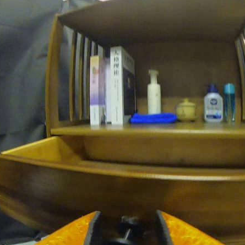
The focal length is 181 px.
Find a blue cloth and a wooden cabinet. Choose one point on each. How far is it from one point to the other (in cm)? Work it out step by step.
Blue cloth: pixel (153, 117), depth ≈ 52.2 cm
Wooden cabinet: pixel (170, 75), depth ≈ 63.3 cm
Offset across the image ≈ 22.6 cm
Depth offset = 63.3 − 52.2 = 11.1 cm
Total distance = √(offset across the image² + depth offset²) = √(22.6² + 11.1²) = 25.2 cm
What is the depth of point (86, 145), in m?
0.512
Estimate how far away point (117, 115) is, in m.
0.515
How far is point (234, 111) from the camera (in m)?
0.519
